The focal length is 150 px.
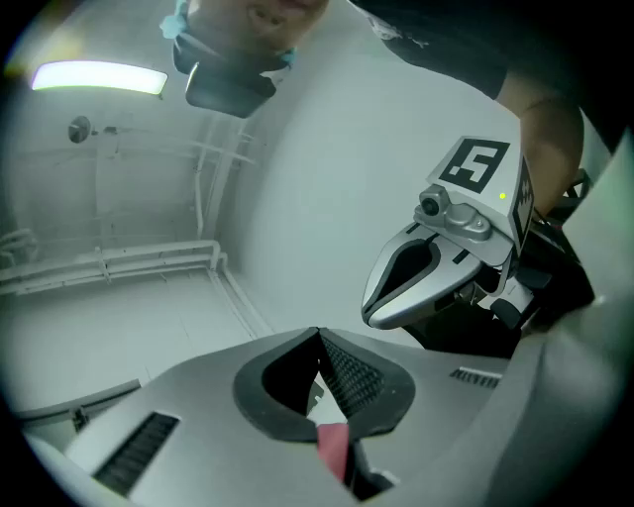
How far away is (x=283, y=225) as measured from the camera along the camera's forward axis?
1.52 metres

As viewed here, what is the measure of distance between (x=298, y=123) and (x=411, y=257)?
190.9cm

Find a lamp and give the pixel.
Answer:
(99, 77)

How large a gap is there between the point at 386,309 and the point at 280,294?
165.9 cm

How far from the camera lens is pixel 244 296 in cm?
171.6

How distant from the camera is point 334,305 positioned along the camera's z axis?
130.5 centimetres

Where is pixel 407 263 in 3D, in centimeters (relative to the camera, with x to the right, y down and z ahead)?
(8.1, 0.8, 12.2)

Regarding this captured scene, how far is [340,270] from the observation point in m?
1.25

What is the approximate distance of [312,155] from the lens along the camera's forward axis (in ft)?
4.20

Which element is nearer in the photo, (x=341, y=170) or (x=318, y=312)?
(x=341, y=170)

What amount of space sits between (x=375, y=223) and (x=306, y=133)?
1.18 metres

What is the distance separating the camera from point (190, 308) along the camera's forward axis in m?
1.27

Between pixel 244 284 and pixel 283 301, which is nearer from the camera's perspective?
pixel 283 301

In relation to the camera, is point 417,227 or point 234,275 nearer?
point 417,227

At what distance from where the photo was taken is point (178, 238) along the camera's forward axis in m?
1.74

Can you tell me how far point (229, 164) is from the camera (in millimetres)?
1680

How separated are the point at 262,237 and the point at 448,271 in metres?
1.81

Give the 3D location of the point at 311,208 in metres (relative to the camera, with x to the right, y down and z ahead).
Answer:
(-0.053, -0.429, 1.340)
